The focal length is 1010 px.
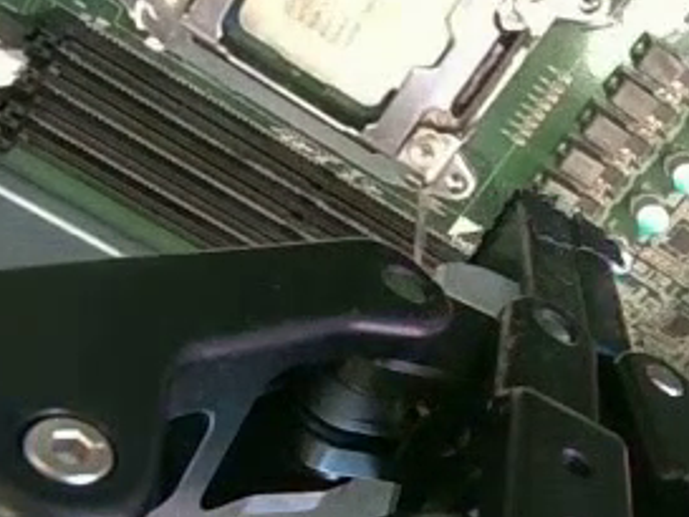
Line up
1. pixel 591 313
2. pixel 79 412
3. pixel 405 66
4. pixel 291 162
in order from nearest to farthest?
pixel 79 412 → pixel 591 313 → pixel 405 66 → pixel 291 162

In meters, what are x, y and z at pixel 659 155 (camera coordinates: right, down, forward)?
(0.079, -0.026, 0.245)

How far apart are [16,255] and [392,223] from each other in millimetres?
92

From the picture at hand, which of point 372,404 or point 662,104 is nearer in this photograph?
point 372,404

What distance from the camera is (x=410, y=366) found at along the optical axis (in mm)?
108

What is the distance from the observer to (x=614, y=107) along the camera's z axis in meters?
0.24

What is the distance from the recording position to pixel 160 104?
0.843ft

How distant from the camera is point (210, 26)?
240 millimetres

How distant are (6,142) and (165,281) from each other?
179mm

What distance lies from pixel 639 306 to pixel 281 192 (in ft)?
0.33

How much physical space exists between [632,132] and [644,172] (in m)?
0.01

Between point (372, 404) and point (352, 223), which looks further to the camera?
point (352, 223)

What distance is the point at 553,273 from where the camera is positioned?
136 mm

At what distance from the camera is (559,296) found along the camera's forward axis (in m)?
0.13

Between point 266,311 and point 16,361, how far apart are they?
0.083 feet

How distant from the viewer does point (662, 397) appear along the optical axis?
115 mm

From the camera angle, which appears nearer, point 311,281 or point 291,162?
point 311,281

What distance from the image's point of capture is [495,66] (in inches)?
9.41

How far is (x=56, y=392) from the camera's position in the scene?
77 millimetres

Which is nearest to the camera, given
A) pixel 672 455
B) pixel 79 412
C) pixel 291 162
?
pixel 79 412

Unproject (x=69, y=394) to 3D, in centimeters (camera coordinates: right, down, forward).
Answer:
(-2.0, 1.0, 7.7)

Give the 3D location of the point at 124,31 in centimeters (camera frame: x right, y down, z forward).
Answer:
(-5.2, -5.4, 25.1)
